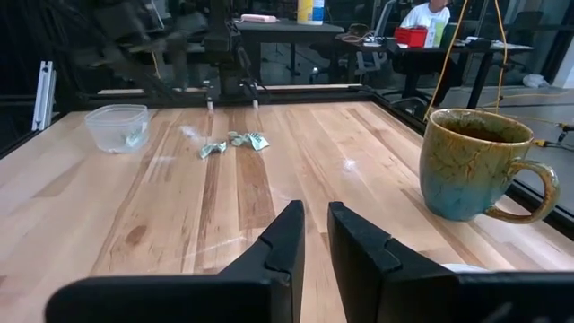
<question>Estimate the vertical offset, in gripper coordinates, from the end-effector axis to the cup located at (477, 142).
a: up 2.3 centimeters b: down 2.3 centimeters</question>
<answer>b</answer>
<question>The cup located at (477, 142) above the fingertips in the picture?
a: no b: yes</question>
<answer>b</answer>
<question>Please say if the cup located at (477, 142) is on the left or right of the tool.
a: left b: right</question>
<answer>b</answer>
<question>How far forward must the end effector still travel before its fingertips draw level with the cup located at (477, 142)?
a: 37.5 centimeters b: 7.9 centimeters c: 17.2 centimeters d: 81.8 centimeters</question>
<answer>c</answer>
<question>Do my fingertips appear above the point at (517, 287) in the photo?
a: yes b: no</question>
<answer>a</answer>
